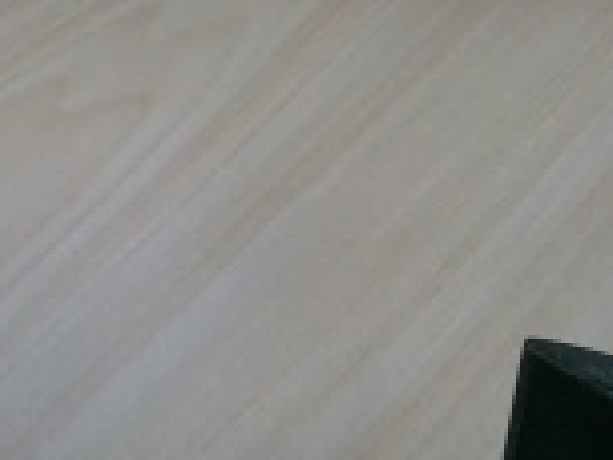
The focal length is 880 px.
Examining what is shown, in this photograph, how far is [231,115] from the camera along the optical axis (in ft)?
0.758

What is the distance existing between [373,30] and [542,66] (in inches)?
1.79

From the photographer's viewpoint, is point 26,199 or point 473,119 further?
point 473,119

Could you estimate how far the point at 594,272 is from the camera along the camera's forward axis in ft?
0.721

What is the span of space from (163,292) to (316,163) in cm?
5.5

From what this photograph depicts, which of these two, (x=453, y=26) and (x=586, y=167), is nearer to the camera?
(x=586, y=167)

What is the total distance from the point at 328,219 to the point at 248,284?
0.028m

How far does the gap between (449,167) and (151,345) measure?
0.090 meters

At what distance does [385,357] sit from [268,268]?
0.107 ft

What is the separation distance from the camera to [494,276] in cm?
21.4

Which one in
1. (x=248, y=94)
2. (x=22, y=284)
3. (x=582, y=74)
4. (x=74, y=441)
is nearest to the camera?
(x=74, y=441)

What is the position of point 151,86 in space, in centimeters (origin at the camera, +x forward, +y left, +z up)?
(23.2, 4.1, 3.8)

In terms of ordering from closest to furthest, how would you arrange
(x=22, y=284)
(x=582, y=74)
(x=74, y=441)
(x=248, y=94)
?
(x=74, y=441), (x=22, y=284), (x=248, y=94), (x=582, y=74)

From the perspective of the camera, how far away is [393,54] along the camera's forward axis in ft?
0.837

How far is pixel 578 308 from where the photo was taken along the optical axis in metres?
0.212

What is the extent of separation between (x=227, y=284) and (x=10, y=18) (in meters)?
0.105

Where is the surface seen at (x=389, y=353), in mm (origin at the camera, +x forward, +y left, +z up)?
(196, -17, -27)

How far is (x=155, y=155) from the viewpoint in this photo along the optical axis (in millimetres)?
218

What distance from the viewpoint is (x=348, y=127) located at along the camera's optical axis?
23.5 cm

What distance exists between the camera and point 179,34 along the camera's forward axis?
247mm

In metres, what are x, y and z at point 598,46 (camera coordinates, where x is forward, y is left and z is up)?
(0.270, -0.076, 0.049)

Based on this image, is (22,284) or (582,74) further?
(582,74)

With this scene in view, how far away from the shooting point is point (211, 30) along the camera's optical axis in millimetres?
250
